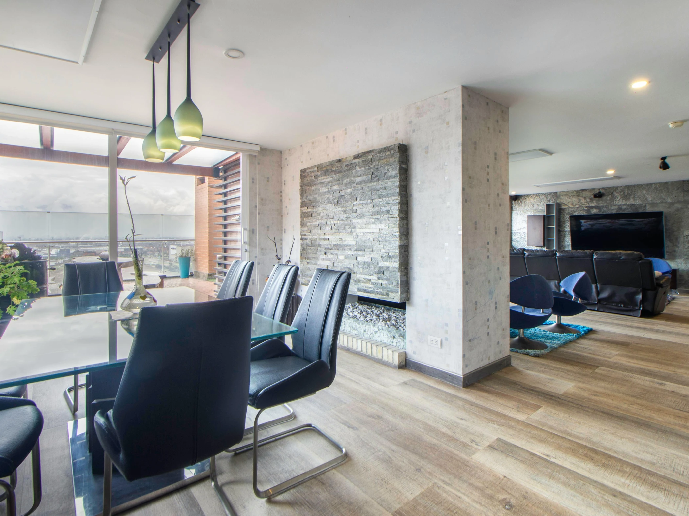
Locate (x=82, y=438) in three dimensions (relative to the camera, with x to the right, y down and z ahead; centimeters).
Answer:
(-148, 102, 208)

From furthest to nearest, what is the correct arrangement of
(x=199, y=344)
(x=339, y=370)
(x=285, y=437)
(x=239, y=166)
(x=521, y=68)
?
(x=239, y=166), (x=339, y=370), (x=521, y=68), (x=285, y=437), (x=199, y=344)

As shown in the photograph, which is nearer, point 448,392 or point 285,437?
point 285,437

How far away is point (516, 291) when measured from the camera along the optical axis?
3.93 meters

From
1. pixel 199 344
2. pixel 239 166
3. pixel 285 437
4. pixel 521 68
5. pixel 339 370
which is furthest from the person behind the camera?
pixel 239 166

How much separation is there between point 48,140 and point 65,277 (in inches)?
60.6

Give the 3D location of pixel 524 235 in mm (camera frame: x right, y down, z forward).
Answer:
(4652, -572, 9735)

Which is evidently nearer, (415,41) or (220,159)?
(415,41)

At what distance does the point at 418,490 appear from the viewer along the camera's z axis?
1.73m

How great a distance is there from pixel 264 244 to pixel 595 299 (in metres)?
5.00

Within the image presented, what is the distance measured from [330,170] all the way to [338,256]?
0.93 m

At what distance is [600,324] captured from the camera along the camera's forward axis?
5.00m

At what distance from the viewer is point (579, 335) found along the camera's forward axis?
174 inches

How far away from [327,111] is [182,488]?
119 inches

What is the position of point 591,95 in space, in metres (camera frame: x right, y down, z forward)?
(2.04, -1.34, 3.11)

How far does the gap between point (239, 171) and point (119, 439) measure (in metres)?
4.08

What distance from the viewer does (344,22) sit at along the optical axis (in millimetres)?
2032

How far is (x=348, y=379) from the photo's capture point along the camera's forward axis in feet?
10.1

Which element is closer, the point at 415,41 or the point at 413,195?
the point at 415,41

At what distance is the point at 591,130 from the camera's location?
4.12 metres

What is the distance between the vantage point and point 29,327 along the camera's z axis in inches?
73.1

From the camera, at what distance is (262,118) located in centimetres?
362

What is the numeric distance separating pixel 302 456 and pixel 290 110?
2.81 metres
